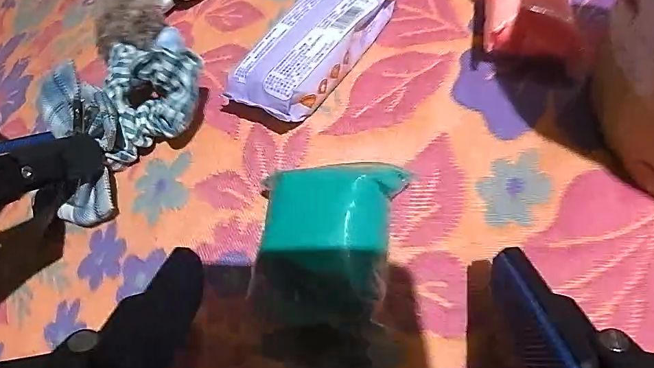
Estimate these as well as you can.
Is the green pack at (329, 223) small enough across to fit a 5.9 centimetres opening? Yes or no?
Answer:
Yes
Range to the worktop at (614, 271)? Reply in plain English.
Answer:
The camera sees the worktop at (614, 271) at a depth of 11.4 centimetres.
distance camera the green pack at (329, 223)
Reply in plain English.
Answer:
The range from the camera to the green pack at (329, 223) is 11.6 centimetres.
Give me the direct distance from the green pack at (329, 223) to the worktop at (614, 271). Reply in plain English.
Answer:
The 3D distance between the green pack at (329, 223) and the worktop at (614, 271) comes to 9.5 centimetres.
